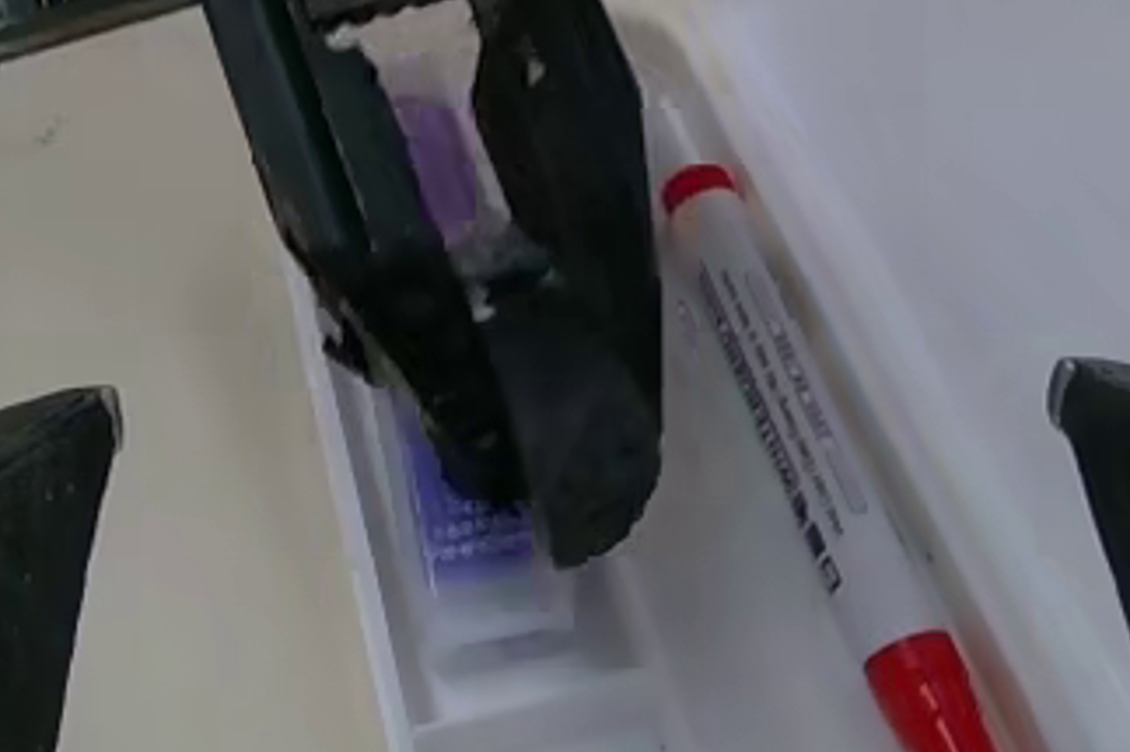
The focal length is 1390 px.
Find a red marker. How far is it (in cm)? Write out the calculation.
Position in the image: (890, 624)
Endpoints: (794, 511), (870, 474)
Apparent span = √((870 − 794)² + (511 − 474)²) = 85 px
Physical span ≈ 1.3 cm
Depth = focal length × physical span ÷ apparent span = 1390 × 1.3 ÷ 85 = 21.3 cm
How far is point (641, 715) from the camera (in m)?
0.20
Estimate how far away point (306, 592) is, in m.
0.22
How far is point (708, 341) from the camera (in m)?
0.24
